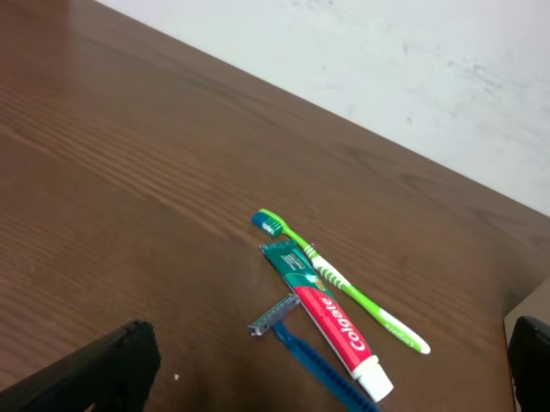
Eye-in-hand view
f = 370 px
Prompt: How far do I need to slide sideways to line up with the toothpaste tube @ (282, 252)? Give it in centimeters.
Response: 3.5 centimetres left

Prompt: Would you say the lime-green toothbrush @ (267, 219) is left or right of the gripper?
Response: left

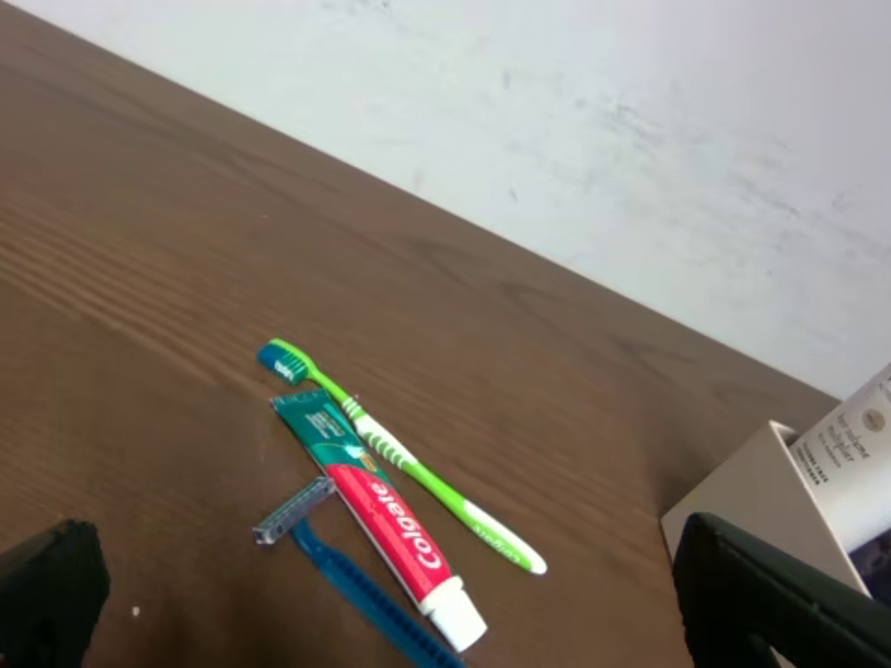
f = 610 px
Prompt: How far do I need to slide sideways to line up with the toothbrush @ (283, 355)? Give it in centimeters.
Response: 5.1 centimetres left

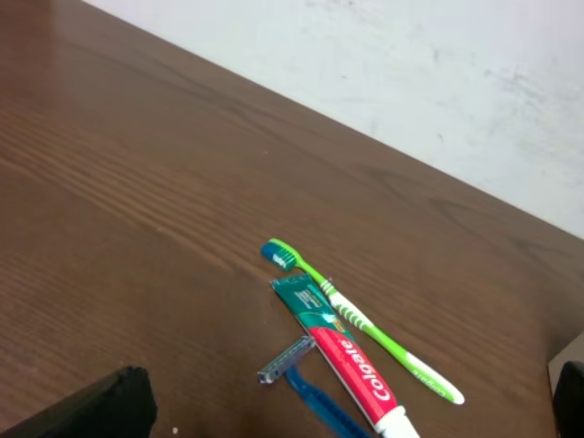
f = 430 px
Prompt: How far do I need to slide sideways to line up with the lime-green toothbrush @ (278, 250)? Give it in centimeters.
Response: 5.1 centimetres left

